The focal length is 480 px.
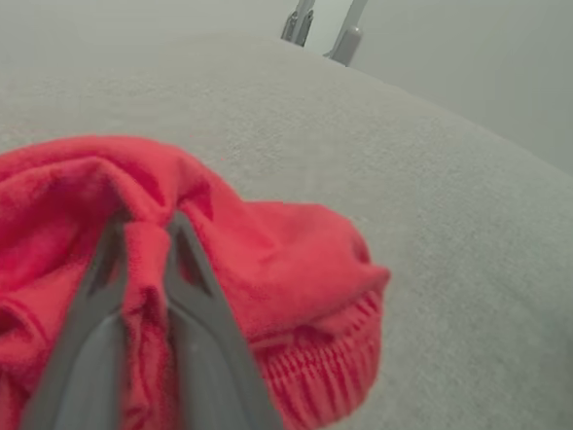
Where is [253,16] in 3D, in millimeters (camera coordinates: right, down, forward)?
(-70, -444, 1065)

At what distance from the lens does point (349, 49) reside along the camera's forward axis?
120.7 centimetres

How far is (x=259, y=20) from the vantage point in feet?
3.59

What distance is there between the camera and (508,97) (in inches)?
41.04

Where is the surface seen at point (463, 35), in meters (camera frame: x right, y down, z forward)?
(0.348, -0.362, 1.057)

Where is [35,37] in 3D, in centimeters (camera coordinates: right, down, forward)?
(-35.9, -26.1, 62.5)

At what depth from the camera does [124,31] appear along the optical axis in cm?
76.6

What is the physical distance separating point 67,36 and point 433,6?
0.76 meters

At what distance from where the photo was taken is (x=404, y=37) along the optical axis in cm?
112.8

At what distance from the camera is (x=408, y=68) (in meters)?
1.14

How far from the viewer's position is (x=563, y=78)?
965mm

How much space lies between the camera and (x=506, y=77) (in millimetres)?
1035

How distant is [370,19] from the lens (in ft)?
3.81
